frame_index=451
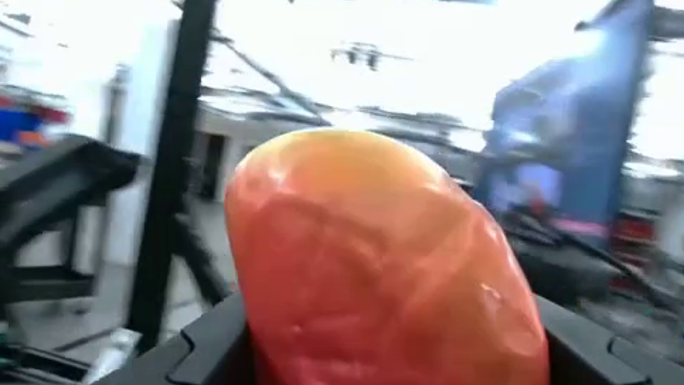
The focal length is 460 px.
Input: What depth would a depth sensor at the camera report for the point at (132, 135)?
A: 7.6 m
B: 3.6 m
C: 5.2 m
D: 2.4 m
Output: B: 3.6 m
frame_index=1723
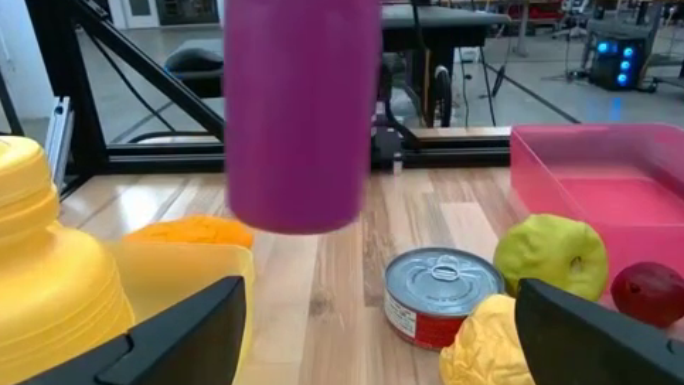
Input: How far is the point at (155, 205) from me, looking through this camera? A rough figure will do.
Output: 0.5 m
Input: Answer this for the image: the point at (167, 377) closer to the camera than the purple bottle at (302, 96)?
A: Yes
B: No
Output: A: Yes
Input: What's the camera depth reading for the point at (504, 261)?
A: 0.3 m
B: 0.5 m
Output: A: 0.3 m
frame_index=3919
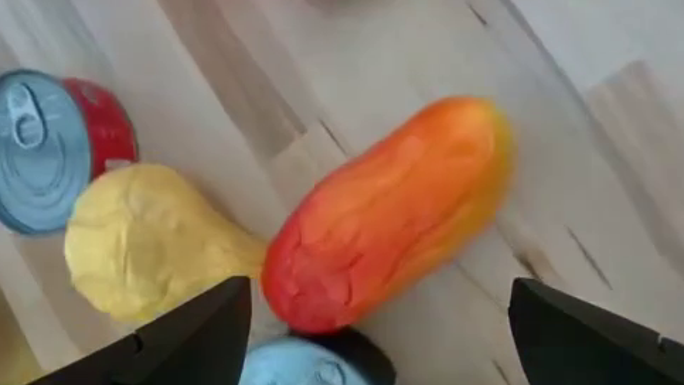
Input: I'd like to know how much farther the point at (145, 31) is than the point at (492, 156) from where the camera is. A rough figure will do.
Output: 0.1 m
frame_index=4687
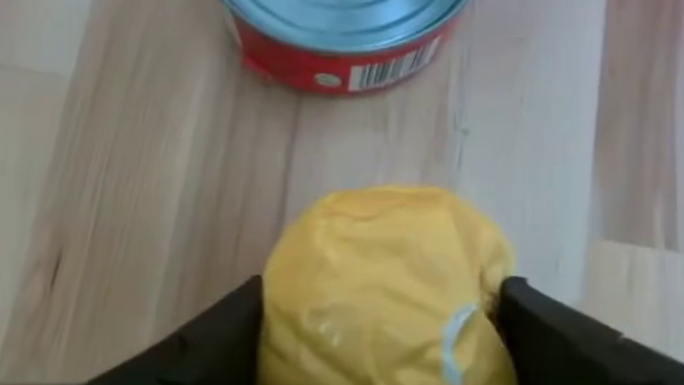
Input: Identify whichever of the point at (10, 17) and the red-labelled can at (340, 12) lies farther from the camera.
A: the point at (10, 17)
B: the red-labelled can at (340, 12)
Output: A: the point at (10, 17)
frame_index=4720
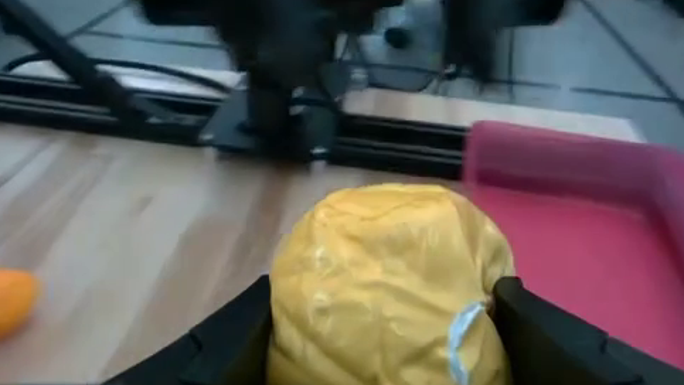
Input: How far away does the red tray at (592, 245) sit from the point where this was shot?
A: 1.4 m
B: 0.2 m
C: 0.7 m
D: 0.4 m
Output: D: 0.4 m
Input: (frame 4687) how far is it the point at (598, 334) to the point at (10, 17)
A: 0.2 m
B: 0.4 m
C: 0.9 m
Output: A: 0.2 m
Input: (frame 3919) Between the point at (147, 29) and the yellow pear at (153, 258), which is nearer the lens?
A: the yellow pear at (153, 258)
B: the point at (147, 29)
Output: A: the yellow pear at (153, 258)
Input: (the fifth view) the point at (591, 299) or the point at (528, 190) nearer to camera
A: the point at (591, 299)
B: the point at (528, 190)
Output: A: the point at (591, 299)
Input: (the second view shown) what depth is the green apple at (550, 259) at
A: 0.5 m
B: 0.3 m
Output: B: 0.3 m
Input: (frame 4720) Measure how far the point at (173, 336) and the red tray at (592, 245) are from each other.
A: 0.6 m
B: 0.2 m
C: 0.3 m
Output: C: 0.3 m
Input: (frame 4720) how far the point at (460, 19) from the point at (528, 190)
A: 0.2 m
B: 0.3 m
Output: B: 0.3 m
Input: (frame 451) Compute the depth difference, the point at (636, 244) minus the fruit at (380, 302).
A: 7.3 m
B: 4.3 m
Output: B: 4.3 m
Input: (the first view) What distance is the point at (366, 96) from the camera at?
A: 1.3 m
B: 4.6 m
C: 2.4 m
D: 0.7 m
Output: B: 4.6 m
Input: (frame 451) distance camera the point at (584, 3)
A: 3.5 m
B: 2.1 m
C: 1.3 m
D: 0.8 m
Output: A: 3.5 m
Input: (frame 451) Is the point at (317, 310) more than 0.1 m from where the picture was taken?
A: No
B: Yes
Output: A: No
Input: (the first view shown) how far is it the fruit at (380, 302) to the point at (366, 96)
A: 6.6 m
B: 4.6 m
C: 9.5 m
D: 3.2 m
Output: B: 4.6 m
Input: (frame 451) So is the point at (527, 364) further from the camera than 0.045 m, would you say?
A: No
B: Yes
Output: B: Yes
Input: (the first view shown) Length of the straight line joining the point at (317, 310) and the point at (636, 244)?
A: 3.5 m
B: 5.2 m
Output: B: 5.2 m
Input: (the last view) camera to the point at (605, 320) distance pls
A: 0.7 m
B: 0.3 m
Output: B: 0.3 m
